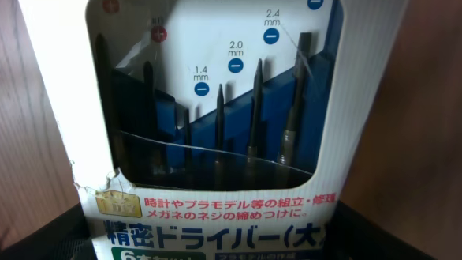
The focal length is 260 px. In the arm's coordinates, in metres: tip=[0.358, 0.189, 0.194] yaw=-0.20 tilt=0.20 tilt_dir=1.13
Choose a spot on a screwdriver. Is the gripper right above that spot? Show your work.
Screwdriver: at (258, 77)
Spot straight below the gripper: (207, 210)
Offset right in the image ≈ 0.014 m
Offset up in the image ≈ 0.051 m
Image right, in the arm's axes = (cos(yaw), sin(yaw)) = (cos(-0.20), sin(-0.20)) = (0.980, -0.199)
Image up, in the arm's axes = (-sin(yaw), cos(yaw)) = (0.199, 0.980)
Move = offset right * image right + offset up * image up = 0.014 * (0.980, -0.199) + 0.051 * (0.199, 0.980) = (0.024, 0.047) m
Target = tip + move = (0.358, 0.189) + (0.024, 0.047) = (0.382, 0.236) m
Distance to move = sqrt(0.024^2 + 0.047^2) = 0.053 m
Lined up (within 0.02 m)? 0.053 >= 0.02, so no
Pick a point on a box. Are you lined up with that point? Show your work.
Box: at (237, 204)
Spot straight below the gripper: (207, 210)
Offset right in the image ≈ 0.007 m
Offset up in the image ≈ 0.017 m
Image right, in the arm's axes = (cos(yaw), sin(yaw)) = (cos(-0.20), sin(-0.20)) = (0.980, -0.199)
Image up, in the arm's axes = (-sin(yaw), cos(yaw)) = (0.199, 0.980)
Move = offset right * image right + offset up * image up = 0.007 * (0.980, -0.199) + 0.017 * (0.199, 0.980) = (0.010, 0.015) m
Target = tip + move = (0.358, 0.189) + (0.010, 0.015) = (0.368, 0.204) m
Distance to move = sqrt(0.010^2 + 0.015^2) = 0.018 m
Lined up (within 0.02 m)? 0.018 < 0.02, so yes
